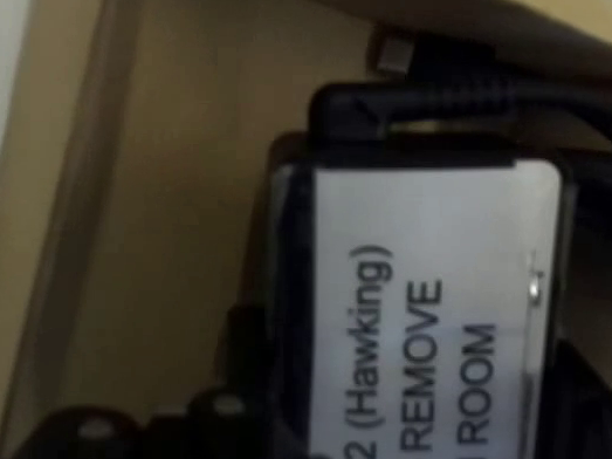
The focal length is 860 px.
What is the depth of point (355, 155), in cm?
14.3
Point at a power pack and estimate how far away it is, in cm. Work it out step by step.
Location: (424, 333)
Edge pixels: (270, 337), (549, 349)
Size in the image = sqrt((549 - 270)^2 + (349 - 337)^2) = 279 px
Physical size ≈ 4.7 cm
Distance = focal length * physical size / size in the image = 860 * 4.7 / 279 = 14.5 cm
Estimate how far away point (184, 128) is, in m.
0.174
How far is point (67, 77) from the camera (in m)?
0.132
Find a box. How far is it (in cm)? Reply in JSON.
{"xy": [38, 156], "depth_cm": 13.9}
